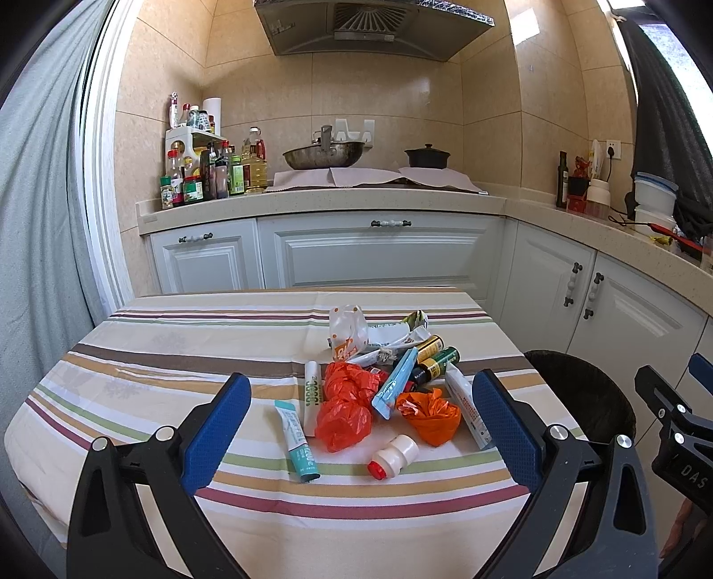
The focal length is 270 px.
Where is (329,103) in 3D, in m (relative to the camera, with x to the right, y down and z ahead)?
(-0.147, -0.930, 1.056)

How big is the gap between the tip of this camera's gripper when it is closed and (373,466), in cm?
10.4

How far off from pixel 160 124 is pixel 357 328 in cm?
106.7

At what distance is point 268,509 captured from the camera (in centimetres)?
15.1

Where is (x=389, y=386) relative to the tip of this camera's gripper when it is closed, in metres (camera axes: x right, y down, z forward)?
(0.026, 0.045, 0.108)

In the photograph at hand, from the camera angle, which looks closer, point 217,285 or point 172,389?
point 172,389

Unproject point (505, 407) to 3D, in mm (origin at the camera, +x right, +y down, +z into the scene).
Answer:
(50, 38, 80)

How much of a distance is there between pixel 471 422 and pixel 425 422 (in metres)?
0.044

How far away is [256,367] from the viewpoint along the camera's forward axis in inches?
12.25

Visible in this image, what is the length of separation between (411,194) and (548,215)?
1.323ft

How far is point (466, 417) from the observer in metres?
0.220

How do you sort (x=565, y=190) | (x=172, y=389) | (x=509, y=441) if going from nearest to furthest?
1. (x=509, y=441)
2. (x=172, y=389)
3. (x=565, y=190)

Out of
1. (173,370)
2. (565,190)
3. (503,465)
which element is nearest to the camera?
(503,465)

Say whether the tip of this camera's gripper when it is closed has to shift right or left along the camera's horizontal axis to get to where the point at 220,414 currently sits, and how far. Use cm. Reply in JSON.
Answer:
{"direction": "left", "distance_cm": 4.9}

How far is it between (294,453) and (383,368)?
0.496ft

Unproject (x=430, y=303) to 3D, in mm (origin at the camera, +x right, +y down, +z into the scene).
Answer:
(123, 8, 476)

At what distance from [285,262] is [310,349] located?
0.511 m

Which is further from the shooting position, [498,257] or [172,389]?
[498,257]

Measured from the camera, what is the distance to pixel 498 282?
0.904m

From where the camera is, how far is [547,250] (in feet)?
2.111

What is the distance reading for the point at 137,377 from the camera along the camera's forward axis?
0.870ft

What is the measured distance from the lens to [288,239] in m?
0.771

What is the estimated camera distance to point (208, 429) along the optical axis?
0.071 metres

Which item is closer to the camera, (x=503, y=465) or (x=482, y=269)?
(x=503, y=465)

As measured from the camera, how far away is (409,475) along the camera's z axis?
0.184 m

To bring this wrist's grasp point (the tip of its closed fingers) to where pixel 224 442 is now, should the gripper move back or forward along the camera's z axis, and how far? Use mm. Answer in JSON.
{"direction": "back", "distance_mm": 51}

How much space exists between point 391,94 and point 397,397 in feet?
4.523
